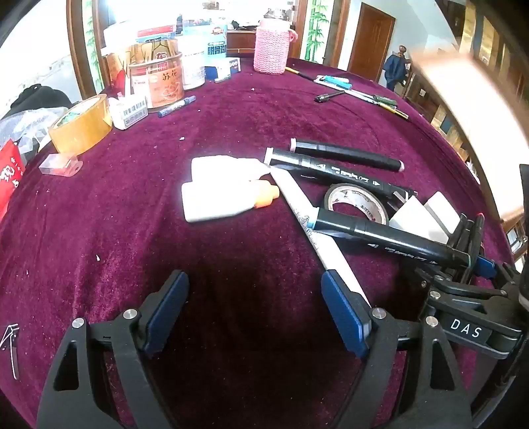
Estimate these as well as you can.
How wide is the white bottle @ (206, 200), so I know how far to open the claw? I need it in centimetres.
2.4 cm.

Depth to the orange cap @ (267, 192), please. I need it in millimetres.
146 mm.

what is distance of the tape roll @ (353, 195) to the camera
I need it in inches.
6.2 in.

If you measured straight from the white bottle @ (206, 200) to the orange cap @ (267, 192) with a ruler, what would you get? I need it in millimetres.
44 mm.

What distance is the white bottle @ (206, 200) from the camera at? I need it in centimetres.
12.8 cm.

